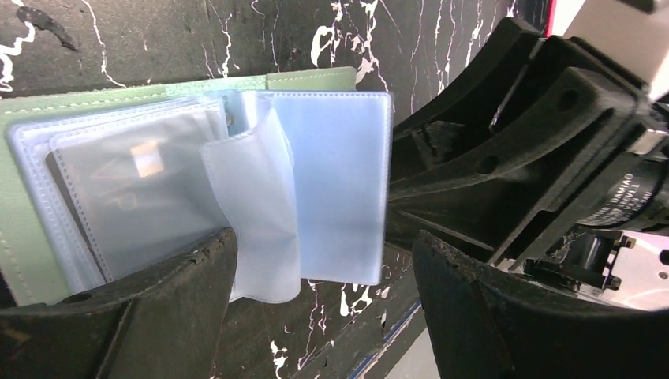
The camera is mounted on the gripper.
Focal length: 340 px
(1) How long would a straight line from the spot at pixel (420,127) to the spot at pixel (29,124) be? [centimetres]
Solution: 15.5 centimetres
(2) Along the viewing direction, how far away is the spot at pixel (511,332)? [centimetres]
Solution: 6.7 centimetres
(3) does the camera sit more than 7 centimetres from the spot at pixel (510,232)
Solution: yep
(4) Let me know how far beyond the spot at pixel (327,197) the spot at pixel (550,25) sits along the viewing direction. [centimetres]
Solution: 22.6 centimetres
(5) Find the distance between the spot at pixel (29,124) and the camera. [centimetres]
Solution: 9.9 centimetres
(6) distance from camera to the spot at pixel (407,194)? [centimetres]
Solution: 15.5 centimetres
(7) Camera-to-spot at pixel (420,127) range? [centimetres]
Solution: 17.3 centimetres
